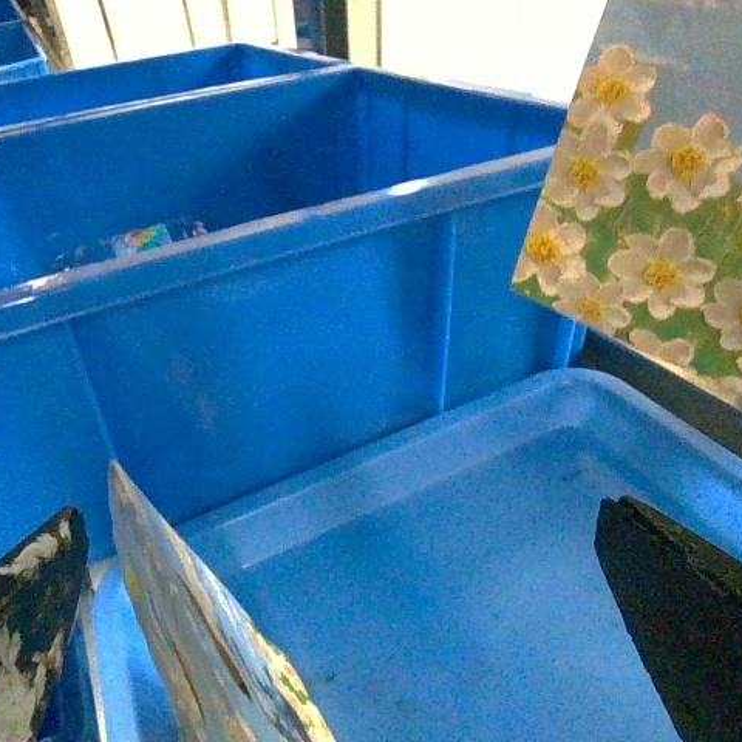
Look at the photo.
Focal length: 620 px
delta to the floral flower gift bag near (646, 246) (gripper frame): 113 millimeters right, 3 millimeters up, 133 millimeters forward
